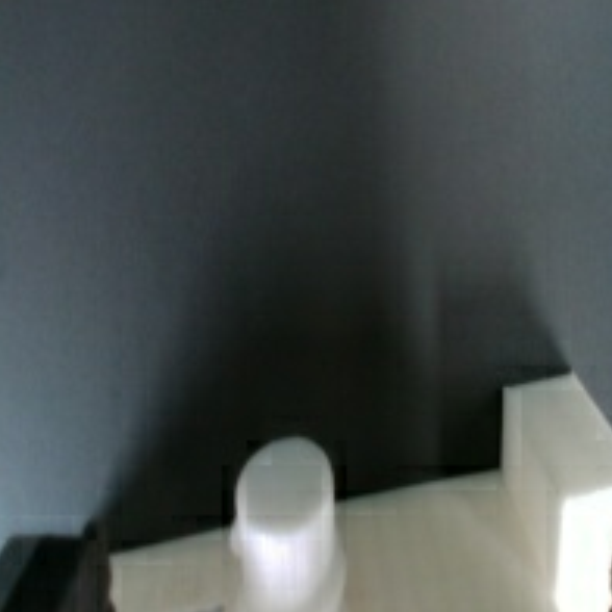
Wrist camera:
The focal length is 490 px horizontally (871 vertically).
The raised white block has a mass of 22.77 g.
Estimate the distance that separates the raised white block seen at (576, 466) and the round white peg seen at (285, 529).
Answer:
Roughly 6.9 centimetres.
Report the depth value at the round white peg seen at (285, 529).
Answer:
Roughly 9.4 centimetres.
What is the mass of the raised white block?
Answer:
The raised white block has a mass of 22.77 g.
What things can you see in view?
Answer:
White peg, white block, pale base, dark grey surface, dark object in the corner
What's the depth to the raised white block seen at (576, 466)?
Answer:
Roughly 11.2 centimetres.
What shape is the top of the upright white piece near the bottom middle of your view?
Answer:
Its top is rounded.
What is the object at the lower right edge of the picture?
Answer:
It is a raised white block with straight edges.
